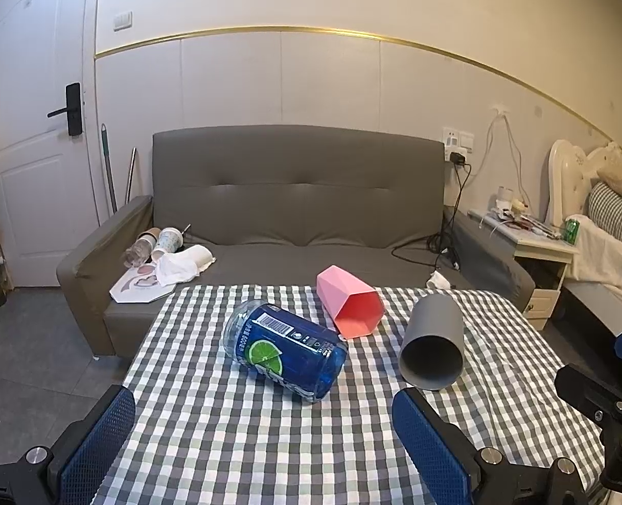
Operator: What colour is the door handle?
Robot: Black.
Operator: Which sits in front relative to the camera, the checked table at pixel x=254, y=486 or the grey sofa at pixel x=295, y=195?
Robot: the checked table
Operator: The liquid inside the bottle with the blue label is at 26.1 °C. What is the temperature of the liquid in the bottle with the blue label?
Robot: 26.1 °C.
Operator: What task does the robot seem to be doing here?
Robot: It seems to be getting ready to pick up or tidy the items lying on the table.
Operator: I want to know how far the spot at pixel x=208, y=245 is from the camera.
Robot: 112.6 cm
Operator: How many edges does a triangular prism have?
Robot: A triangular prism has nine edges.
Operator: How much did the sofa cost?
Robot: Can't tell from the photo.
